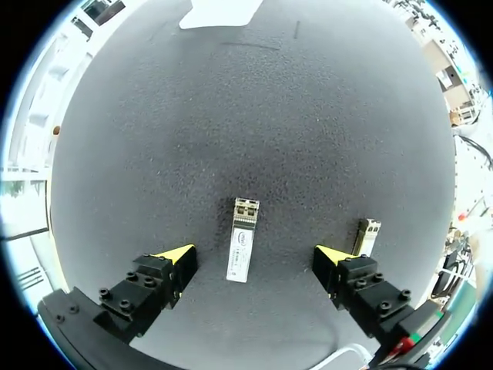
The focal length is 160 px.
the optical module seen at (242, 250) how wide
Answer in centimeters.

1.4 centimeters.

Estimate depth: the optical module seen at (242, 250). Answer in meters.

0.097 meters.

